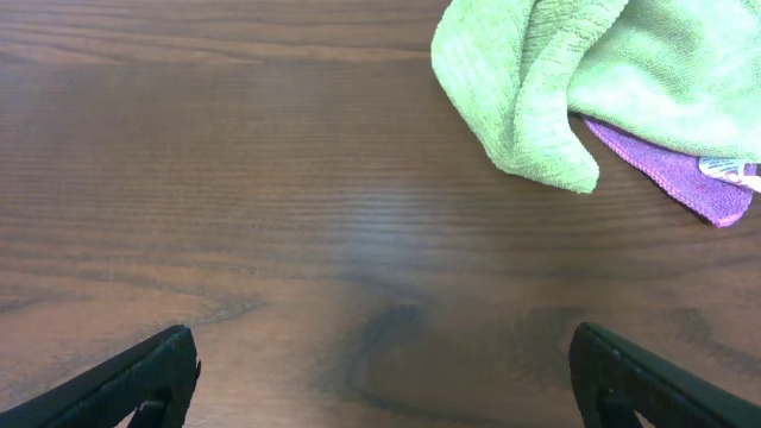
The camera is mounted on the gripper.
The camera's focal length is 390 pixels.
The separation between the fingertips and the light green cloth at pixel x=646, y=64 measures 24 centimeters.
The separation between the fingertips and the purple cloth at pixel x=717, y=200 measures 22 centimeters.
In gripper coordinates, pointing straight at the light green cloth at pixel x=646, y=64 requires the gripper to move up.
